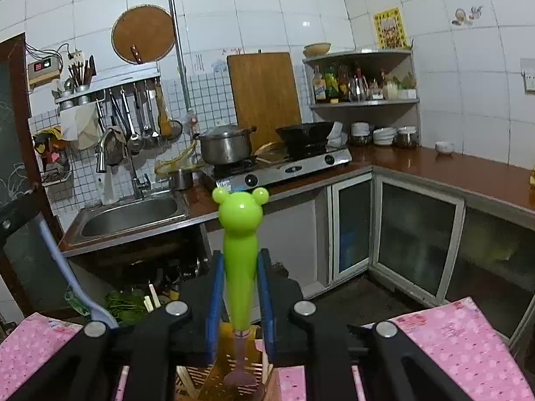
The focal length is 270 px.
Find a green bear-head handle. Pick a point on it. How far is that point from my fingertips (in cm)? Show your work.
Where the fingertips would meet: pixel (240, 261), depth ≈ 12.9 cm
Green bear-head handle: pixel (239, 208), depth ≈ 10.6 cm
Ahead = object depth − fingertip depth = 10.6 − 12.9 = -2.3 cm
Right of the fingertips ≈ -0.1 cm
Down from the fingertips ≈ -2.8 cm
Total distance = √(ahead² + right² + down²) = √((-2.3)² + (-0.1)² + (-2.8)²) = 3.6 cm
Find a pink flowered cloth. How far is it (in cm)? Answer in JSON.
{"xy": [440, 327], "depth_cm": 31.8}
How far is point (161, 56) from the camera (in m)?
1.318
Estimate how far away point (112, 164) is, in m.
1.340
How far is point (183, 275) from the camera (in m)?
1.405
